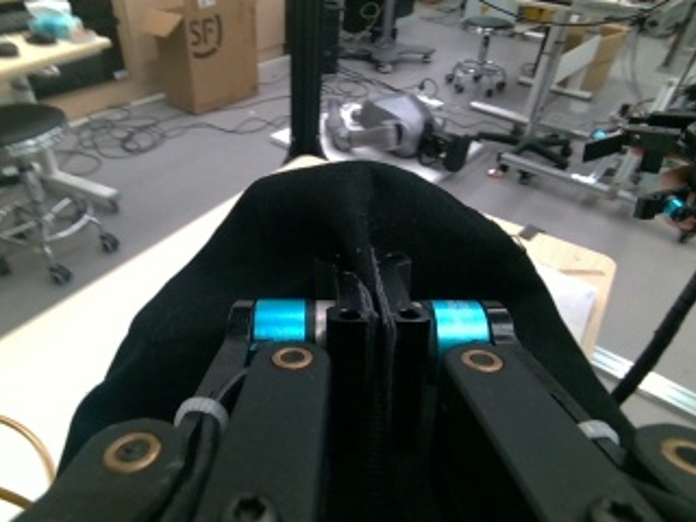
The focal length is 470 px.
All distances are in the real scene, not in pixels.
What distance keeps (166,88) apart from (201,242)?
2.446 m

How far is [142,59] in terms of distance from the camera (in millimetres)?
2713

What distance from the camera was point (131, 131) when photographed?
246.2 cm

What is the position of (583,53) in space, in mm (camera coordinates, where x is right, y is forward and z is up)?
(1402, 2909, 1240)

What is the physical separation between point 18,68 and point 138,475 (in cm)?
165.2

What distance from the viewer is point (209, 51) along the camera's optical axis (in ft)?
8.480

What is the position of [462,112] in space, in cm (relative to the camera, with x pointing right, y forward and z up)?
(69.6, 295.4, 91.6)

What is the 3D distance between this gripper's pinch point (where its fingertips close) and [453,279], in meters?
0.042

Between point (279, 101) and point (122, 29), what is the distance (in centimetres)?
96.4

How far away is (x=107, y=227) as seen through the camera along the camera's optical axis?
1770mm

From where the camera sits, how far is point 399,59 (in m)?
3.660

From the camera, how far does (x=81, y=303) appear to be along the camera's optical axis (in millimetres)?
575

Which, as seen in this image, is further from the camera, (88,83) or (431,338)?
(88,83)

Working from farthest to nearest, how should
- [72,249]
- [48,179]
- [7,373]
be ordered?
1. [48,179]
2. [72,249]
3. [7,373]

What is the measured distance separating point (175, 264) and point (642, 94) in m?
3.591

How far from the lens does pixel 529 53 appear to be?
406.7cm

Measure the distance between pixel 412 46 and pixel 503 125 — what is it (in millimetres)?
1402

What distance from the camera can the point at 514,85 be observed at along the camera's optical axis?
3.438m

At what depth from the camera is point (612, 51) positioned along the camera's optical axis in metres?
3.280

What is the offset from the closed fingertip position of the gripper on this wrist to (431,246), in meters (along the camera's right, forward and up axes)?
(0.023, 0.027, 0.012)

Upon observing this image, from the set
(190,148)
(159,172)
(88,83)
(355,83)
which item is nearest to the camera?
(159,172)

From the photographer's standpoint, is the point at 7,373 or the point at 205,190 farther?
the point at 205,190

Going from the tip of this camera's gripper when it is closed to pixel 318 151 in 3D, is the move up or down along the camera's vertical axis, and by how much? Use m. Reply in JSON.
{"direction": "up", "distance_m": 0.406}

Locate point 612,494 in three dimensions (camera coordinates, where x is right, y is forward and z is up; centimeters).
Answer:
(2.6, 4.9, -2.3)

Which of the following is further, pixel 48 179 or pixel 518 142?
pixel 518 142

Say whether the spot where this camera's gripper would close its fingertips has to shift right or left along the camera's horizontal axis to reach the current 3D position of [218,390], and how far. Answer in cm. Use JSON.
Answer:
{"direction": "left", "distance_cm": 2.1}

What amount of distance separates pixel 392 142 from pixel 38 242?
149.5 centimetres
